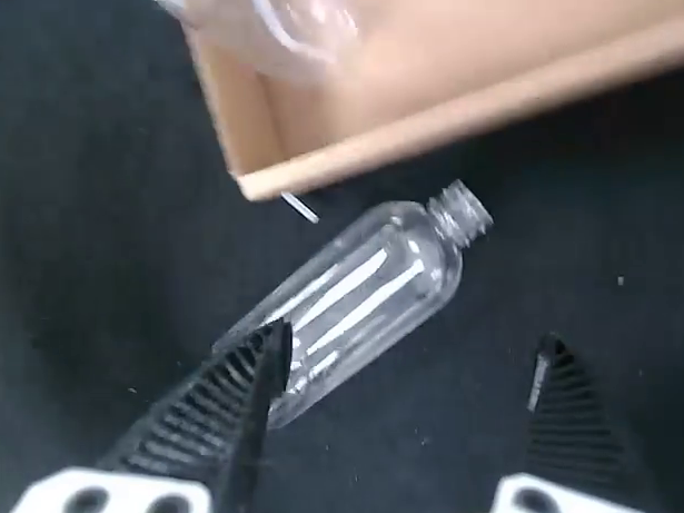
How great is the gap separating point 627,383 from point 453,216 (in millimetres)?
91

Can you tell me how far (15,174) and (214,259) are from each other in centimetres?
10.3

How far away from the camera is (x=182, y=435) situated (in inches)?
3.57

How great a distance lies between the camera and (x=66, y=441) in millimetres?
258

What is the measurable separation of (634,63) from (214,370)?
0.134m

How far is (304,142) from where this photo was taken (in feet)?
0.662

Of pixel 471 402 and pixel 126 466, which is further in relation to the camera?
pixel 471 402

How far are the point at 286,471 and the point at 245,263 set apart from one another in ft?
0.338

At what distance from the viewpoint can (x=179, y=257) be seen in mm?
217

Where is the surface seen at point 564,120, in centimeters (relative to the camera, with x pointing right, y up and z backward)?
(7.8, 4.8, -17.9)

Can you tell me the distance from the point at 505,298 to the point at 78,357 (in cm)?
19.7

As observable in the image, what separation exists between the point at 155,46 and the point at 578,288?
18.7cm

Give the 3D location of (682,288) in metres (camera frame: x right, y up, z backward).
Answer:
(0.122, -0.012, -0.183)

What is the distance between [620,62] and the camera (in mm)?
136

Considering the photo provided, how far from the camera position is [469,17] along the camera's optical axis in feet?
0.591

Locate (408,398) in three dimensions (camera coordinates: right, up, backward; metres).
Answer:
(0.028, -0.060, -0.215)

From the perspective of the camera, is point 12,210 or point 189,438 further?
point 12,210

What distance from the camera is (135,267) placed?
223 mm

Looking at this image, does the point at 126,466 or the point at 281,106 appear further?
the point at 281,106

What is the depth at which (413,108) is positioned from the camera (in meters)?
0.191

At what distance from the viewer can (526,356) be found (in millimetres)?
199
